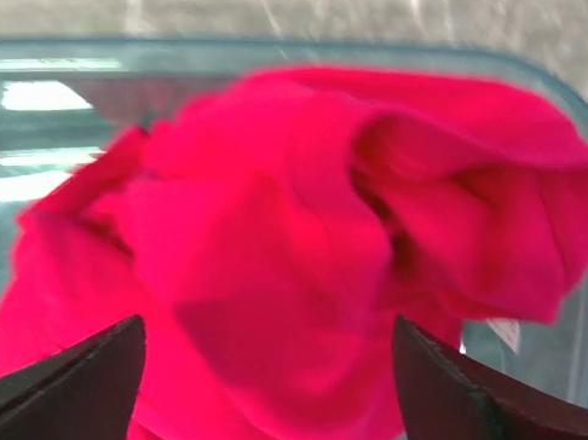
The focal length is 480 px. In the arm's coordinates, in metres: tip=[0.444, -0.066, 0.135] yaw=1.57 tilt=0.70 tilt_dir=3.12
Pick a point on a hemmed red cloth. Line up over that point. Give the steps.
Hemmed red cloth: at (312, 204)
Spot straight below the gripper: (267, 312)
Offset right in the image ~ 0.016 m
Offset up in the image ~ 0.038 m
Image right, in the arm's axes = (cos(yaw), sin(yaw)) = (cos(1.57), sin(1.57)) = (0.001, 1.000)
Image up, in the arm's axes = (-sin(yaw), cos(yaw)) = (-1.000, 0.001)
Move = offset right * image right + offset up * image up = 0.016 * (0.001, 1.000) + 0.038 * (-1.000, 0.001) = (-0.038, 0.016) m
Goal = tip + move = (0.444, -0.066) + (-0.038, 0.016) = (0.406, -0.050) m
Distance to move = sqrt((-0.038)**2 + 0.016**2) = 0.041 m
Lined up before moving (within 0.02 m)? 0.041 >= 0.02, so no
